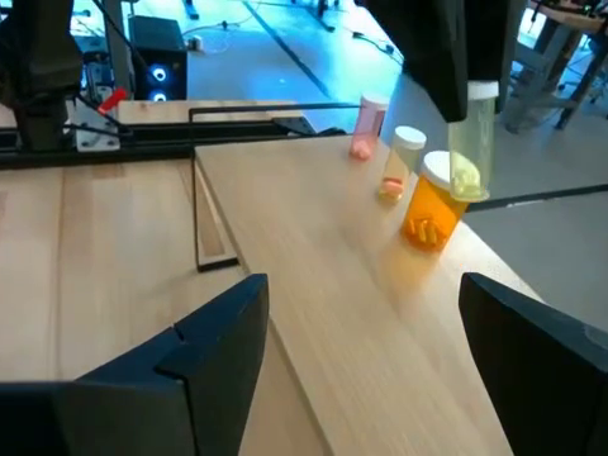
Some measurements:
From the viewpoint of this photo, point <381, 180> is 0.363 meters away.
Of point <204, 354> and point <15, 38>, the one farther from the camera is point <15, 38>.
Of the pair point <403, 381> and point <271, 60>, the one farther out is point <271, 60>.
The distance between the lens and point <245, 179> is 0.347 meters.
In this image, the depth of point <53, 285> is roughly 0.416 meters.
